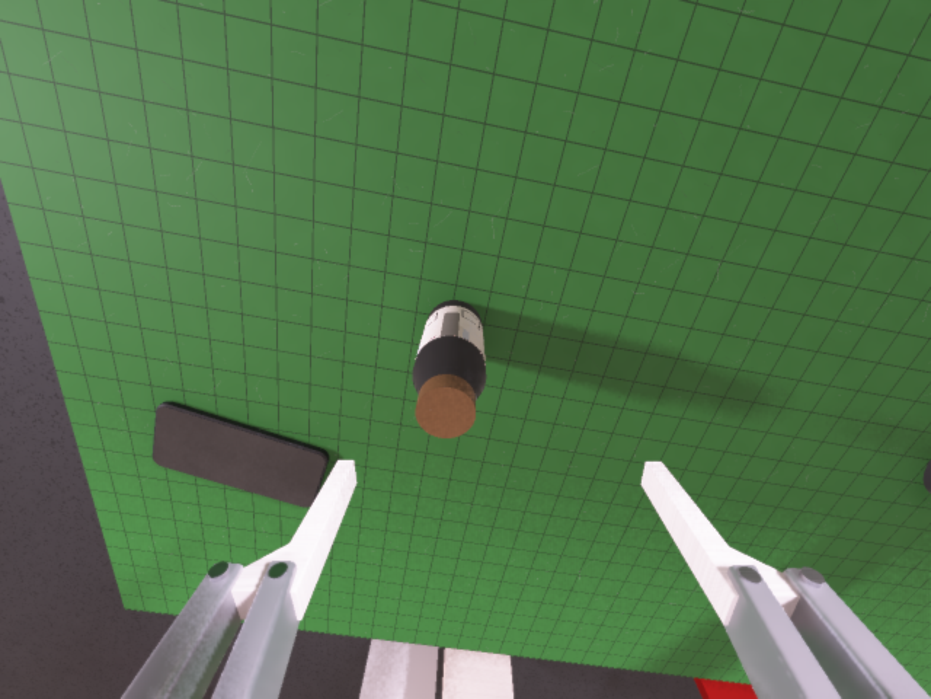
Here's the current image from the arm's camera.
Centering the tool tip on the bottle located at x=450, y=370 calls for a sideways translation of 0.021 m to the left.
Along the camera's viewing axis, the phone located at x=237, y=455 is 0.342 m out.
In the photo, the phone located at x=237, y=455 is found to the left of the gripper.
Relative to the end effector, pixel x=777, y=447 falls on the right.
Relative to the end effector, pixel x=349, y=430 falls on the left.
